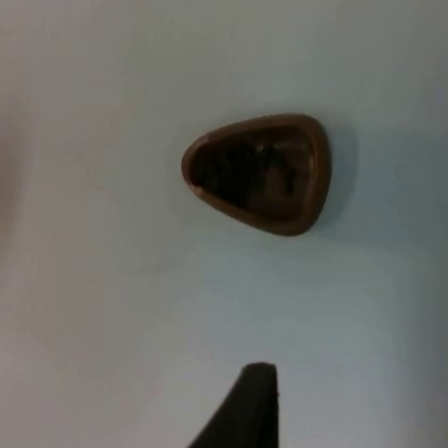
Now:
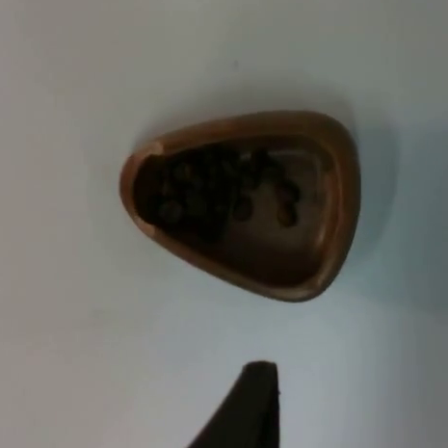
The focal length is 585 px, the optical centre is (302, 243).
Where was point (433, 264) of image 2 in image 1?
[384, 217]
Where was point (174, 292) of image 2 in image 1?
[212, 241]
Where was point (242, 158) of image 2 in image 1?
[257, 150]
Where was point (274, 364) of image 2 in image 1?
[276, 284]
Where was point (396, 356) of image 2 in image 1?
[362, 283]
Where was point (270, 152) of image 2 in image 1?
[275, 145]
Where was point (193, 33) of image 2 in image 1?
[230, 80]
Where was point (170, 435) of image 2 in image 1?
[205, 344]
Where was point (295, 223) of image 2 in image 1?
[292, 192]
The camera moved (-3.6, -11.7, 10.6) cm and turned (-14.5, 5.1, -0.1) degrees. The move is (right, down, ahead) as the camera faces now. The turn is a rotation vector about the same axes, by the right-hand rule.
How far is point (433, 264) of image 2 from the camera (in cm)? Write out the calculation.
In image 1: (384, 217)
Lens distortion: small
With the camera's turn undone = (384, 217) rotated by (14.5, -5.1, 0.1) degrees = (334, 65)
Parallax in y = 65 - 264 = -199 px
Pixels from centre = 65 - 243 = -178 px
Depth = (focal length × move down - pixels from centre × move ahead) / parallax = (585 × (-11.7) - (-178) × 10.6) / (-199) = (-6844.5 - (-1886.8)) / (-199) = -4957.7 / (-199) = 24.9 cm
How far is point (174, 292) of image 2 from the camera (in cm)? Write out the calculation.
In image 1: (212, 241)
Lens distortion: small
With the camera's turn undone = (212, 241) rotated by (14.5, -5.1, 0.1) degrees = (154, 88)
Parallax in y = 88 - 292 = -204 px
Pixels from centre = 88 - 243 = -155 px
Depth = (focal length × move down - pixels from centre × move ahead) / parallax = (585 × (-11.7) - (-155) × 10.6) / (-204) = (-6844.5 - (-1643)) / (-204) = -5201.5 / (-204) = 25.5 cm
